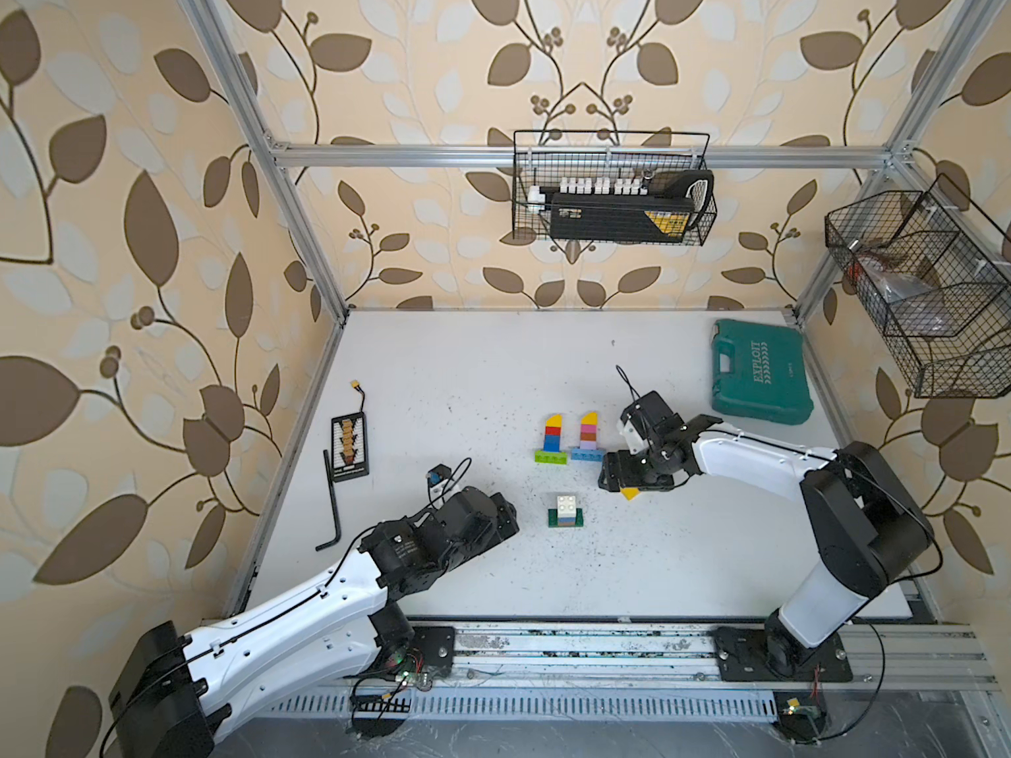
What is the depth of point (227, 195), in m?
0.839
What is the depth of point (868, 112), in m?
0.886
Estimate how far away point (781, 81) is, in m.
0.839
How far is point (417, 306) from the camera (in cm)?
122.8
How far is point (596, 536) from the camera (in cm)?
87.4
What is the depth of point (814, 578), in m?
0.565
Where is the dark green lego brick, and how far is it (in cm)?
(579, 521), 88.4 cm
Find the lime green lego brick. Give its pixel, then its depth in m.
(540, 457), 0.957 m
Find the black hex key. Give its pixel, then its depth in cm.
(329, 478), 94.1 cm
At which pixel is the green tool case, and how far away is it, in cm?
(759, 370), 104.0 cm
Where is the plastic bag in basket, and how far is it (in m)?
(915, 294), 0.697 m
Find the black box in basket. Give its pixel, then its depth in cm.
(662, 212), 84.3 cm
